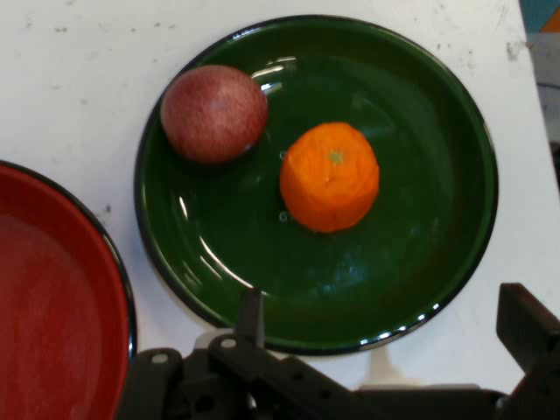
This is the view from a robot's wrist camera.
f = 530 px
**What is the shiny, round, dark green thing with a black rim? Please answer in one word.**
Plate

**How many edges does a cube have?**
Twelve edges

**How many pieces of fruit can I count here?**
Two pieces

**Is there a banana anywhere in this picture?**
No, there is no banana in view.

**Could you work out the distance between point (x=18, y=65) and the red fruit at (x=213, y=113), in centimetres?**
18.3 cm

